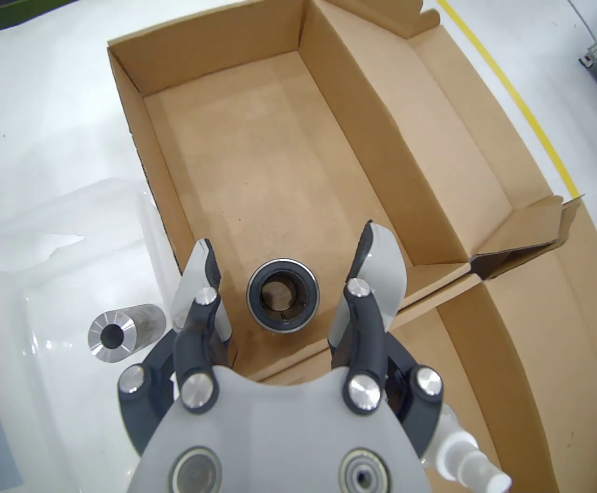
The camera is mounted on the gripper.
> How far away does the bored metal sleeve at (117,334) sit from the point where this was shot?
The bored metal sleeve at (117,334) sits about 16.3 centimetres away.
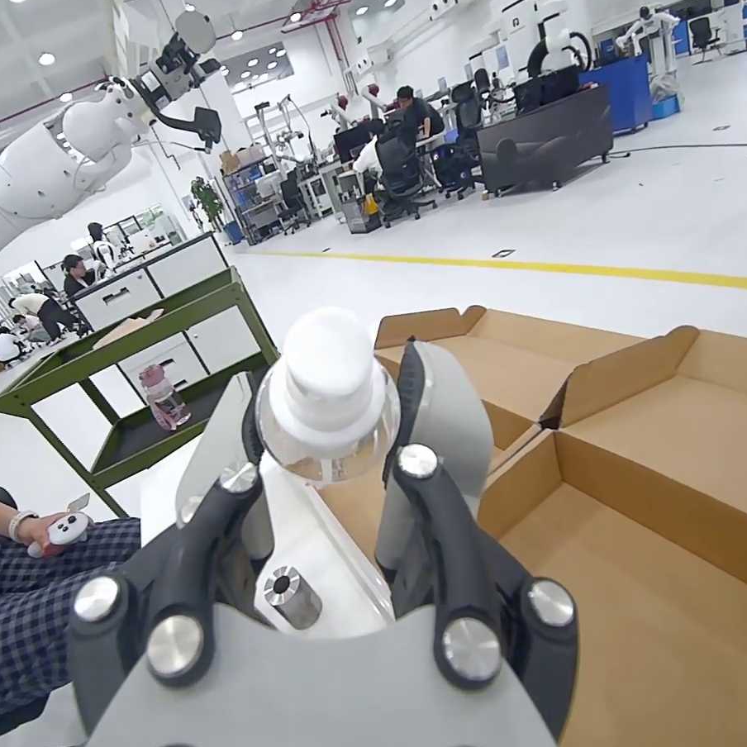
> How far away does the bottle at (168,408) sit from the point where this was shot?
The bottle at (168,408) sits about 126.7 centimetres away.
